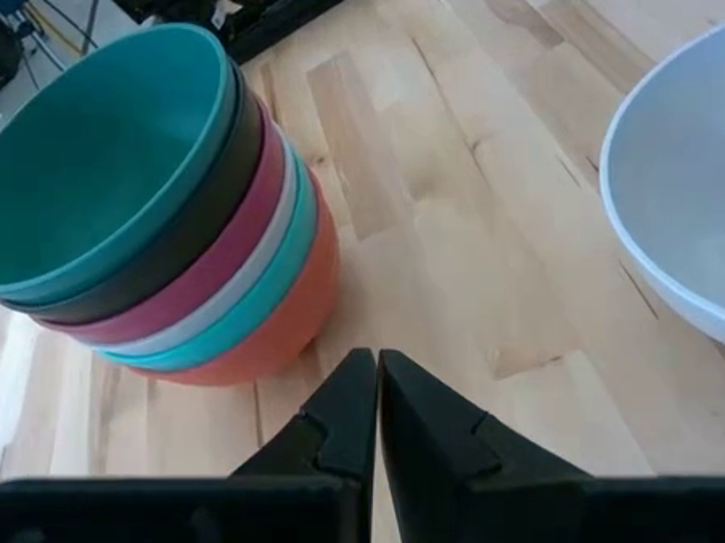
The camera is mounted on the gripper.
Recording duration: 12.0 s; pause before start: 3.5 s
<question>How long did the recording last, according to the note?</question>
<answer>The recording lasted 12.0 s.</answer>
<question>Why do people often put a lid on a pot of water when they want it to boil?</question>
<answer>A lid traps heat and steam, so the water boils sooner.</answer>
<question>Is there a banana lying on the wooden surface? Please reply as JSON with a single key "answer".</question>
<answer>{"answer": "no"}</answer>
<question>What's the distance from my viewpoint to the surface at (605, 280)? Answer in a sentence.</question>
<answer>The distance between the lens and the surface at (605, 280) is 26 cm.</answer>
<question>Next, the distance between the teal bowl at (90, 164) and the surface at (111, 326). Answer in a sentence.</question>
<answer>Between the teal bowl at (90, 164) and the surface at (111, 326), the distance is 12 cm.</answer>
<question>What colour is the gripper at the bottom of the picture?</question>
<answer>Black</answer>
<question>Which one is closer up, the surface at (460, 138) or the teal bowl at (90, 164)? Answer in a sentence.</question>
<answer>Checking the surface at (460, 138) against the teal bowl at (90, 164), the one with less depth is the teal bowl at (90, 164).</answer>
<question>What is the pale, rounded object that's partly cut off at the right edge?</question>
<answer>A bowl</answer>
